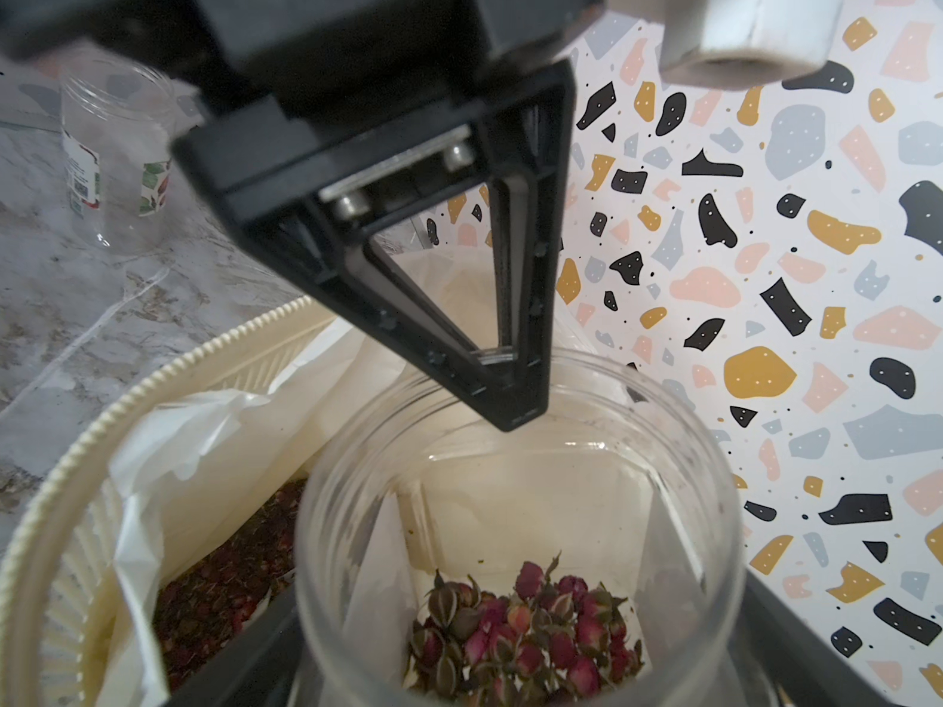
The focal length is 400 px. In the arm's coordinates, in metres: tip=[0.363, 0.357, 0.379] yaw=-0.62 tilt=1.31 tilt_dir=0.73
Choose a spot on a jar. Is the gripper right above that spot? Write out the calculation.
Jar: at (119, 116)
Spot straight below the gripper: (224, 698)
Gap right in the image ≈ -0.248 m
Gap up in the image ≈ 0.306 m
Image right, in the arm's axes = (cos(yaw), sin(yaw)) = (cos(-0.62), sin(-0.62)) = (0.814, -0.581)
Image up, in the arm's axes = (-sin(yaw), cos(yaw)) = (0.581, 0.814)
Move = gap right · image right + gap up · image up = -0.248 · (0.814, -0.581) + 0.306 · (0.581, 0.814) = (-0.024, 0.393) m
Goal = tip + move = (0.363, 0.357) + (-0.024, 0.393) = (0.339, 0.750) m
Length of the move = √((-0.024)² + 0.393²) = 0.394 m
Lined up (within 0.02 m)? 0.394 ≥ 0.02, so no
